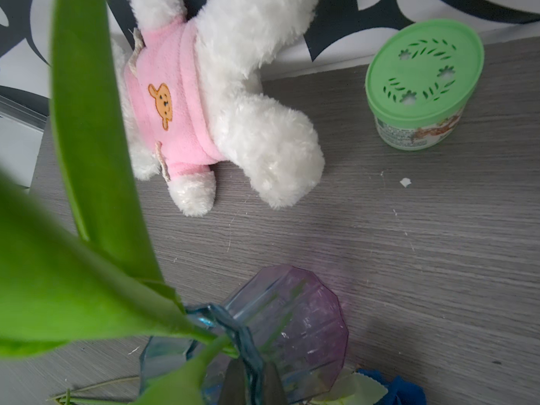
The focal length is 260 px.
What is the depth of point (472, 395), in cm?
17.2
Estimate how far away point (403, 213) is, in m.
0.209
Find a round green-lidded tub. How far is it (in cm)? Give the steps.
Position in the image: (423, 70)
Endpoints: (373, 59), (466, 103)
Size in the image = sqrt((466 - 373)**2 + (103 - 59)**2) = 103 px
True size ~ 6.8 cm
Depth = focal length * true size / size in the image = 260 * 6.8 / 103 = 17.2 cm
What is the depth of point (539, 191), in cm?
17.4
